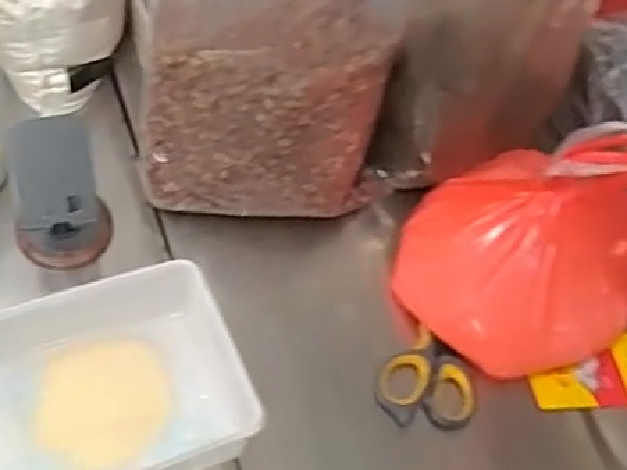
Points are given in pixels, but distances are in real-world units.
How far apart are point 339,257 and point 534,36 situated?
0.269m

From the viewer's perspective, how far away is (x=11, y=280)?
82.2 cm

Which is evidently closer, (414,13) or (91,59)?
(414,13)

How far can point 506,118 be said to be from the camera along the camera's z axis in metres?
0.760

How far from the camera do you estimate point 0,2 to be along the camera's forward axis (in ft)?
2.322

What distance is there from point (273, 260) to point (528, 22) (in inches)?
11.94

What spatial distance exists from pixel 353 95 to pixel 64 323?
301mm

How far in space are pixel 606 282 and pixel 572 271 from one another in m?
0.038

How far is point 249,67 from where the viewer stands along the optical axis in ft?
2.108

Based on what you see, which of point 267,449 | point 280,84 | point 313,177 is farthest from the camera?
point 267,449

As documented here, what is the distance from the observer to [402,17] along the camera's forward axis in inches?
26.77

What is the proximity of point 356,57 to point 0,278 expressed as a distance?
0.445 metres

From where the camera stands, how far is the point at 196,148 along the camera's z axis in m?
0.687

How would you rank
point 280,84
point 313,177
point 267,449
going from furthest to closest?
point 267,449 → point 313,177 → point 280,84

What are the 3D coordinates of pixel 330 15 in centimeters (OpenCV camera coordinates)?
(0.8, -18.1, 67.7)

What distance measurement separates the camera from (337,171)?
0.727 metres

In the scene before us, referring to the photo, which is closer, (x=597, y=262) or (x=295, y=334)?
(x=597, y=262)

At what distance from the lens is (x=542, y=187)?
700mm

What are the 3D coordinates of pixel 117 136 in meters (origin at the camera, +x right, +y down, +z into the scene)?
(-0.209, -0.106, 0.815)

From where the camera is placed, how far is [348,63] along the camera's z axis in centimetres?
66.1

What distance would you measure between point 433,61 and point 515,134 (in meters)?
0.123

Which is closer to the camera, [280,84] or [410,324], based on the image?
[280,84]

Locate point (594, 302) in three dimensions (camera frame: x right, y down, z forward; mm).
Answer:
(217, 55, 721)
